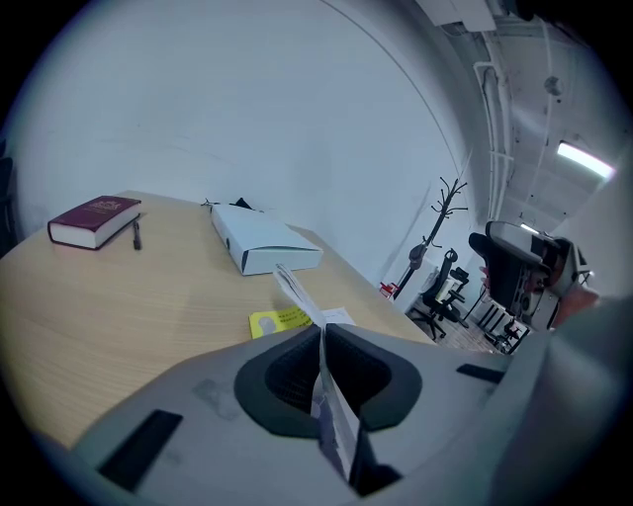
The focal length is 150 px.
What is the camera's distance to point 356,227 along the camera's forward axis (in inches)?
41.02

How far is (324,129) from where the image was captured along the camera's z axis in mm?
625

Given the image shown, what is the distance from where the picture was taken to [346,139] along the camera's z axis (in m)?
0.70

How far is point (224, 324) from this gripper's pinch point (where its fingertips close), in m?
0.15

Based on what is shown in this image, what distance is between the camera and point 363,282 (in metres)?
0.50

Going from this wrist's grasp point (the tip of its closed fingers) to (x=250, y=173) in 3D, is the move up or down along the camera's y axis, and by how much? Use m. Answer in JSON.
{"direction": "up", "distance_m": 0.410}

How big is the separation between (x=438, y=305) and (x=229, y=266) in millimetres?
2297

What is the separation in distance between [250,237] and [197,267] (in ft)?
0.40

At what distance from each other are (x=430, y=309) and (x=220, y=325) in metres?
2.38

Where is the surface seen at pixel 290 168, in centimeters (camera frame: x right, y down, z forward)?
(-13.8, -40.8, 66.1)

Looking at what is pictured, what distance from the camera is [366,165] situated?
832 mm

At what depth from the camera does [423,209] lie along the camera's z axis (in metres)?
1.35

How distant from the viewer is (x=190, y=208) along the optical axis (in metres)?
0.46

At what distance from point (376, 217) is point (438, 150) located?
1.04 meters

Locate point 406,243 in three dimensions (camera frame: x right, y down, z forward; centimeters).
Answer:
(94.0, -9.4, 147.5)

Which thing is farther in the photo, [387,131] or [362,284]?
[387,131]

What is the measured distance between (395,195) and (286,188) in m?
0.85

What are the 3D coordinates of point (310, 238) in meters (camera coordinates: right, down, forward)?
(-0.042, -0.067, 0.722)

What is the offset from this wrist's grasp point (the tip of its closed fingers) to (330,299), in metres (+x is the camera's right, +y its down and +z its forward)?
(0.019, 0.055, 0.219)

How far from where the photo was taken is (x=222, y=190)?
0.57 meters

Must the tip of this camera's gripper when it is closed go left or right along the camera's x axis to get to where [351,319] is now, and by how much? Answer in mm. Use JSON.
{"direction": "right", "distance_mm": 56}

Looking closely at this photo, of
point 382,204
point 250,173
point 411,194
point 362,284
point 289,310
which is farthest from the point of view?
point 411,194

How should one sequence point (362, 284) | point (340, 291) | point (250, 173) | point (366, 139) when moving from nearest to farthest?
1. point (340, 291)
2. point (362, 284)
3. point (250, 173)
4. point (366, 139)

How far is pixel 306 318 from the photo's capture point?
23.2 centimetres

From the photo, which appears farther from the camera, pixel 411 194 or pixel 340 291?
pixel 411 194

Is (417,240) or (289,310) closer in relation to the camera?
(289,310)

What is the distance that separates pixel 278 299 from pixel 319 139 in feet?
2.50
